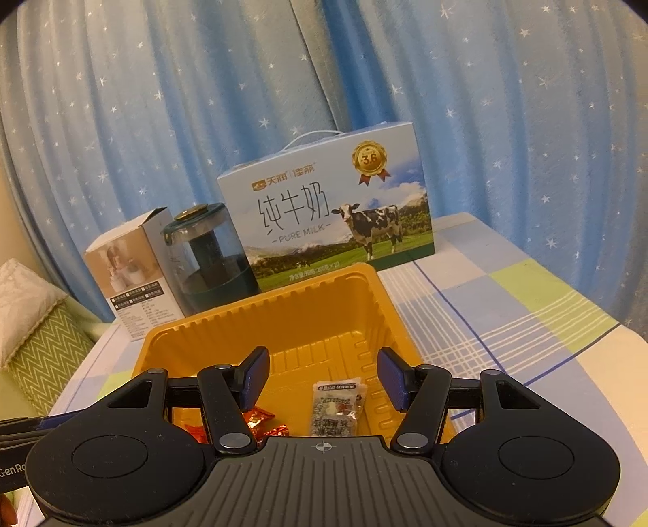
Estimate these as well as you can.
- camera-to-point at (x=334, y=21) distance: 17.8 inches
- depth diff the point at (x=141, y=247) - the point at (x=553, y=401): 8.3 inches
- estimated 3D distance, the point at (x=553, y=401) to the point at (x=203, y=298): 17.8 inches
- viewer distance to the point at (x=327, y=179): 15.1 inches
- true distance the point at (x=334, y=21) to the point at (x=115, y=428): 27.4 inches
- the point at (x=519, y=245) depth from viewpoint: 23.9 inches
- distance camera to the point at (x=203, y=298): 16.8 inches
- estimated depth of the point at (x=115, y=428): 2.0 inches
